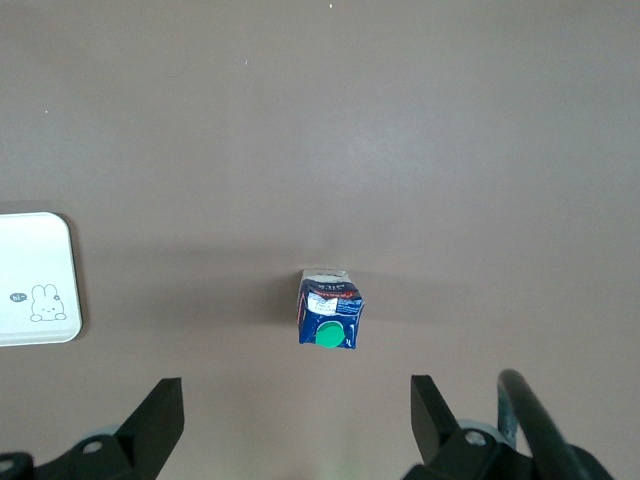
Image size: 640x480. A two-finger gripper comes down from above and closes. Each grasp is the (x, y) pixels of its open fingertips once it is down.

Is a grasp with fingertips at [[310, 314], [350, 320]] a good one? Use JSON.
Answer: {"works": false, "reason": "too_narrow"}

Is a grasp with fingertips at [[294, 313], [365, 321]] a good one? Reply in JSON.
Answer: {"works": true}

